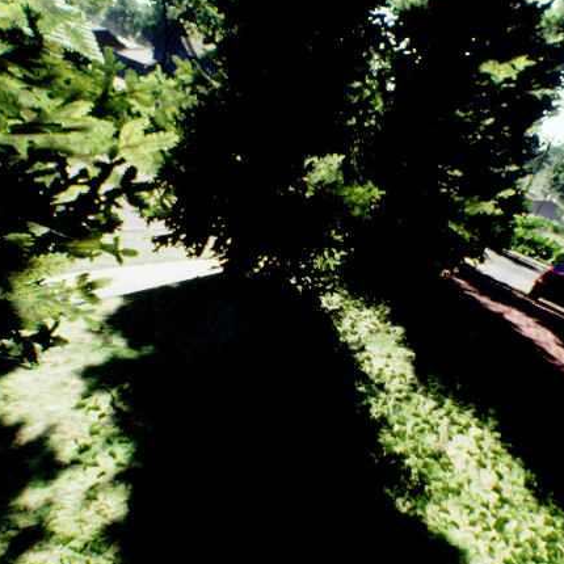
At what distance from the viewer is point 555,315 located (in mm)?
11820

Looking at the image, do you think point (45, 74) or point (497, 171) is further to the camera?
point (497, 171)

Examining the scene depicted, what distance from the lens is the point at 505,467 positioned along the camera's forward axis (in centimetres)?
457

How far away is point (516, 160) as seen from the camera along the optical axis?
19.1m

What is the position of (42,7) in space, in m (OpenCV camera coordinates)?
(-1.64, -1.91, 3.21)

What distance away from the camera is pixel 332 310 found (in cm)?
784

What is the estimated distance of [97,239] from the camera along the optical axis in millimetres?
3416

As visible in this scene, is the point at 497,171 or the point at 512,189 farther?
the point at 512,189

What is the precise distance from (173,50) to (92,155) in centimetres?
7435

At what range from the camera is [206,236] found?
6812 mm

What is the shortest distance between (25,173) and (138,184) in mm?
768

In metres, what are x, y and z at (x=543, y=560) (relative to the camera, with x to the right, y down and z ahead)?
(2.27, 2.42, 3.31)

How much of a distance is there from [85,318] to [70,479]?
1.36 metres

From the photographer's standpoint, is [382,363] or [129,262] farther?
[129,262]

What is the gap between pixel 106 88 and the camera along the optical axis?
411 cm

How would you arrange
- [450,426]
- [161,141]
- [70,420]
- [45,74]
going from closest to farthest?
1. [161,141]
2. [45,74]
3. [70,420]
4. [450,426]

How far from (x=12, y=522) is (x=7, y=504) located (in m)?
0.19

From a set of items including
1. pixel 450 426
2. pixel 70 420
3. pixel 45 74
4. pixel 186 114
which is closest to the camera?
pixel 45 74

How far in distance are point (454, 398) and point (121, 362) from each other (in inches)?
174

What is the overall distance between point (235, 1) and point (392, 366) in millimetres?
5707

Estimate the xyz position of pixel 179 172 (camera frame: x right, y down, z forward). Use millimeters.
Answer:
(-1575, -1704, 6903)

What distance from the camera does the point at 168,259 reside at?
10745 millimetres

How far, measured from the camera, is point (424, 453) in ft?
15.0
